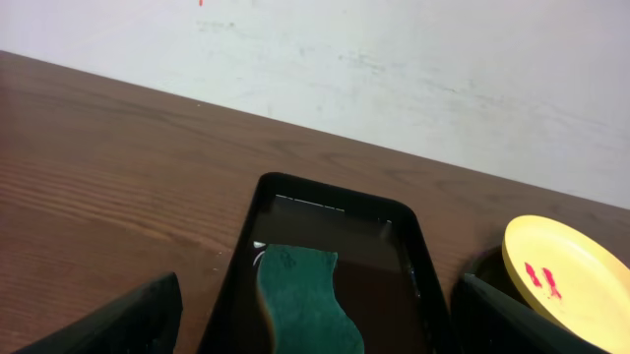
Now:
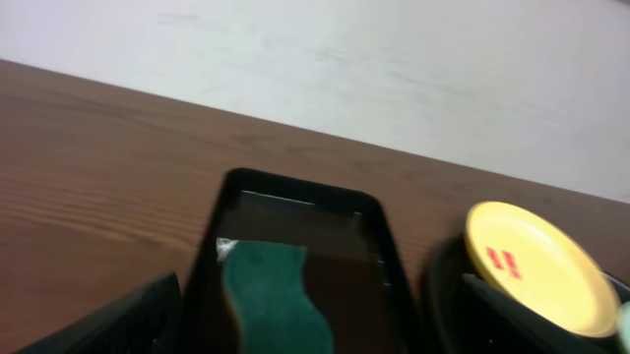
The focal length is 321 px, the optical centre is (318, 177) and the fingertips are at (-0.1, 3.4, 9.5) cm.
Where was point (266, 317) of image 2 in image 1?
[298, 322]
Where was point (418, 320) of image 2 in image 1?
[453, 334]
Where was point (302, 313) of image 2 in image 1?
[334, 319]
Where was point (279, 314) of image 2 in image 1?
[311, 319]
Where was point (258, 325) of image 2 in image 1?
[290, 330]
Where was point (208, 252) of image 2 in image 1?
[242, 254]
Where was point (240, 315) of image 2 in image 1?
[273, 318]
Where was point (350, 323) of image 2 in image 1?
[381, 332]
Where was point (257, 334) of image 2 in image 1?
[289, 338]
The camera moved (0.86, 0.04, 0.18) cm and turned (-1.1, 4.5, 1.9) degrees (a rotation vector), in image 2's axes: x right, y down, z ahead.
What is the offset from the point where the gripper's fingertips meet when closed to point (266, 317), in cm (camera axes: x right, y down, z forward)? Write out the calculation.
Match in image 1: (298, 322)
Lens distortion: small
Corrected for the turn = (298, 322) rotated by (1.1, -4.5, -1.9) degrees = (278, 317)
Disparity in x = 278 - 266 = 12 px
Pixels from centre = 278 - 318 = -40 px
Depth = (focal length * move right - pixels from centre * move ahead) / disparity = (321 * 0.86 - (-40) * 0.18) / 12 = (276.06 - (-7.2)) / 12 = 283.26 / 12 = 23.6 cm
Right of the camera = (x - centre x) * depth / focal length = (266 - 318) * 23.6 / 321 = -3.8 cm
Down from the camera = (y - centre y) * depth / focal length = (317 - 177) * 23.6 / 321 = 10.3 cm
From the fingertips = (right, down, depth) - fingertips = (-3.8, 10.3, 23.6) - (-0.1, 3.4, 9.5) = (-3.7, 6.9, 14.1) cm
If I closed now, would that point be between the fingertips? no
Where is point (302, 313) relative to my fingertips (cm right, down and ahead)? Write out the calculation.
Match in image 1: (334, 319)
Lens distortion: small
Corrected for the turn = (334, 319) rotated by (1.1, -4.5, -1.9) degrees = (313, 311)
Disparity in x = 313 - 302 = 11 px
Pixels from centre = 313 - 318 = -5 px
Depth = (focal length * move right - pixels from centre * move ahead) / disparity = (321 * 0.86 - (-5) * 0.18) / 11 = (276.06 - (-0.9)) / 11 = 276.96 / 11 = 25.2 cm
Right of the camera = (x - centre x) * depth / focal length = (302 - 318) * 25.2 / 321 = -1.3 cm
Down from the camera = (y - centre y) * depth / focal length = (313 - 177) * 25.2 / 321 = 10.7 cm
From the fingertips = (right, down, depth) - fingertips = (-1.3, 10.7, 25.2) - (-0.1, 3.4, 9.5) = (-1.2, 7.3, 15.7) cm
If I closed now, would that point be between the fingertips? no
